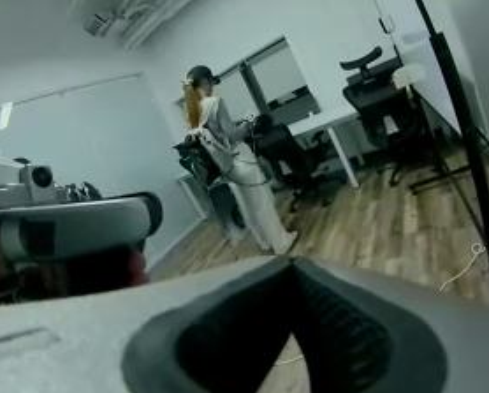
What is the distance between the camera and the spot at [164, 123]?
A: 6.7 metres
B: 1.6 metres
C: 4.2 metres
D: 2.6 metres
C: 4.2 metres

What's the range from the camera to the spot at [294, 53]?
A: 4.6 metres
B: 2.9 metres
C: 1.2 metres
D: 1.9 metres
B: 2.9 metres

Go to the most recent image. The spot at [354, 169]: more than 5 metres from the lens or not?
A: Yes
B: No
B: No

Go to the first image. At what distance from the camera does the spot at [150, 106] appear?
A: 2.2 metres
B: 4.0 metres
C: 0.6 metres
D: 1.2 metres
B: 4.0 metres

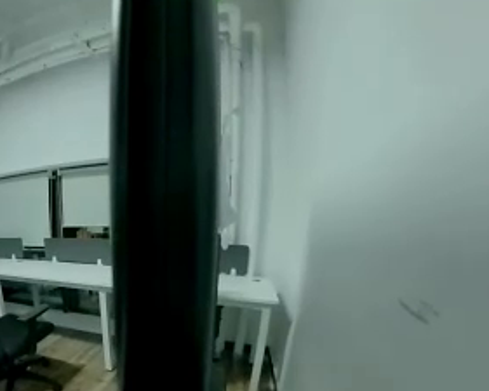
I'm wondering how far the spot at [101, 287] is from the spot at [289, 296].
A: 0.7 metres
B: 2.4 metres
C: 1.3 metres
C: 1.3 metres

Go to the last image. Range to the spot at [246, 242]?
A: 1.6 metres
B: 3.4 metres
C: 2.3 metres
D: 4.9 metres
C: 2.3 metres

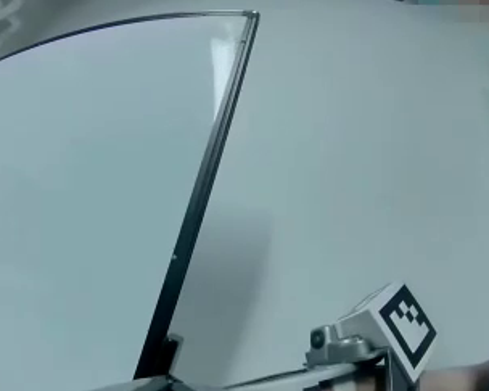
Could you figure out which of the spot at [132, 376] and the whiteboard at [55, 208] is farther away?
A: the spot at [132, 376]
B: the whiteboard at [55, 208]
B: the whiteboard at [55, 208]

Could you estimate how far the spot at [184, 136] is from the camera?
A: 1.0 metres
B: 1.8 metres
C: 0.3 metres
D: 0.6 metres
C: 0.3 metres

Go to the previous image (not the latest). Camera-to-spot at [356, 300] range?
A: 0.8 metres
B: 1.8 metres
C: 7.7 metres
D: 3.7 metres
A: 0.8 metres

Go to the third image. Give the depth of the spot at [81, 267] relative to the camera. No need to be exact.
0.3 metres.

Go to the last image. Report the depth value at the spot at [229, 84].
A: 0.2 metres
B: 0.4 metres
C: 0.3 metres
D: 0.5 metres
B: 0.4 metres

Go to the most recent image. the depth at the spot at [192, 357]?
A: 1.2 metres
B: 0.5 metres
B: 0.5 metres

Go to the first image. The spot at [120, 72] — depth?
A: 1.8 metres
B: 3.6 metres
B: 3.6 metres

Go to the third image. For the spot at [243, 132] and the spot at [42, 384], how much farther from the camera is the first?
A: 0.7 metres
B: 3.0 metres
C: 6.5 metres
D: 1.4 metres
A: 0.7 metres

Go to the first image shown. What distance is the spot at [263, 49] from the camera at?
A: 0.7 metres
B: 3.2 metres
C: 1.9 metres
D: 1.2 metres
B: 3.2 metres

